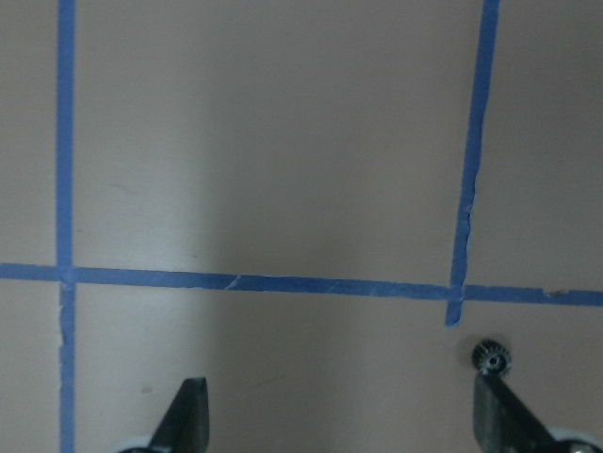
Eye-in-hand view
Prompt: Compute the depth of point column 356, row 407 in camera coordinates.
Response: 28.5 cm

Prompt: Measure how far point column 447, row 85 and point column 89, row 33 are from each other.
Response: 21.3 cm

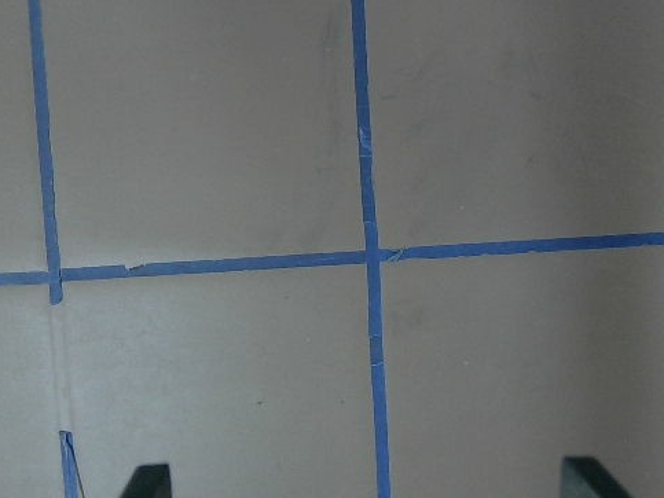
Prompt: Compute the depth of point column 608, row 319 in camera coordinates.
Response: 50.5 cm

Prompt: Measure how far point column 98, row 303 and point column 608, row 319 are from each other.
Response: 39.7 cm

